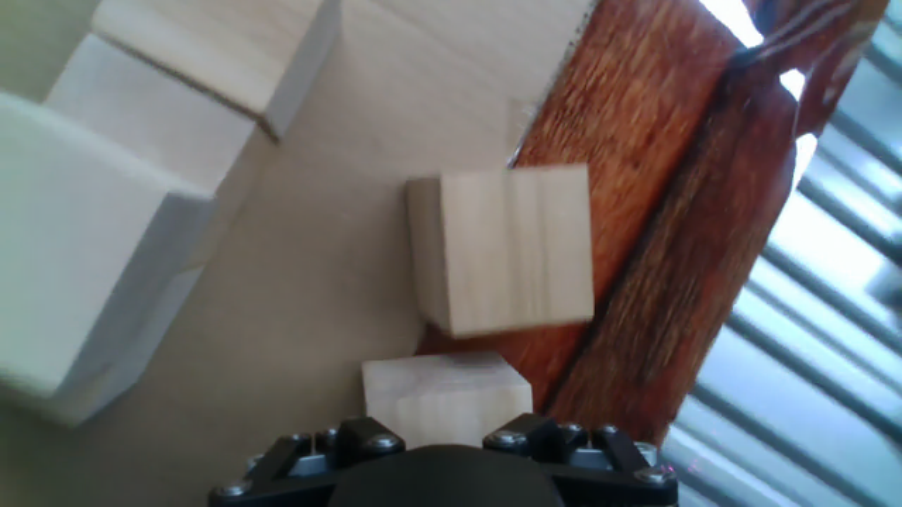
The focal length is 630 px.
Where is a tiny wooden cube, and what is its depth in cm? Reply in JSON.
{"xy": [499, 223], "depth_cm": 23.8}
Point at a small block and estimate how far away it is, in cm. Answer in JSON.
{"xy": [245, 48], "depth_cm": 21.9}
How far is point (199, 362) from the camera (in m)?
0.278
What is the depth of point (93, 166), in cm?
15.9
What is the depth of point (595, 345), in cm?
31.3
